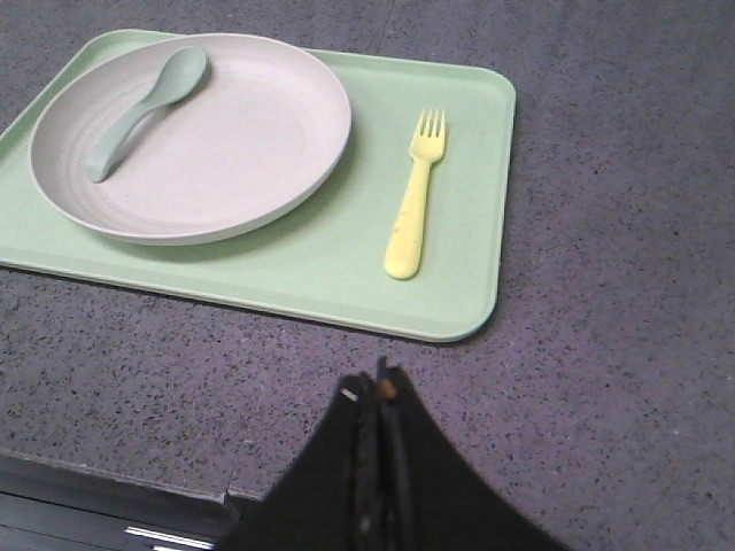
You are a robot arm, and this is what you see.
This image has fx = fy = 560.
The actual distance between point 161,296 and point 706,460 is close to 31.4 centimetres.
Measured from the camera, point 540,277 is 35.5 centimetres away.
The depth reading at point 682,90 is 46.5 centimetres.
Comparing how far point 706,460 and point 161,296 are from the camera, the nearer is point 706,460.
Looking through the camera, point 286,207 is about 36.2 centimetres away.
